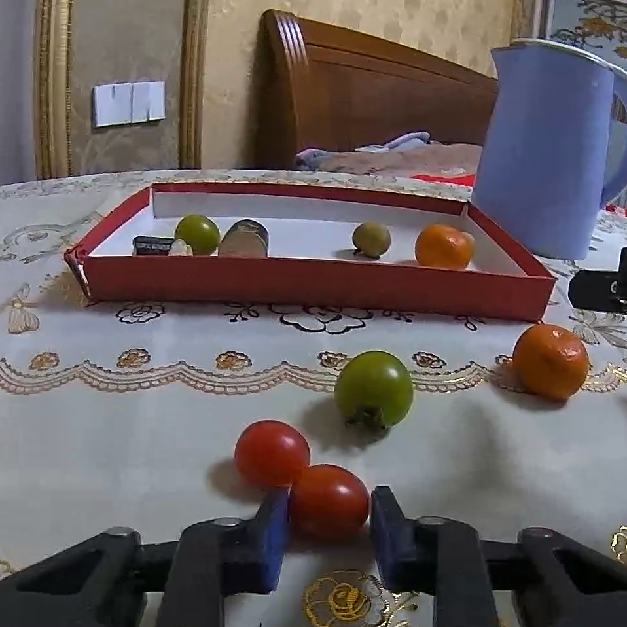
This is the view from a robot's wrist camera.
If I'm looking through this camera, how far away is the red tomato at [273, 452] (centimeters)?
about 17.8 centimeters

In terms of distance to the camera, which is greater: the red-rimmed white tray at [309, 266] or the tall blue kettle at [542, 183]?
the tall blue kettle

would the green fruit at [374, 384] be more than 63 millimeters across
no

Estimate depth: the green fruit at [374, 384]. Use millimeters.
about 206 millimeters

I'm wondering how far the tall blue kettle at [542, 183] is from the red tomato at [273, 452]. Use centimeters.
about 43.1 centimeters

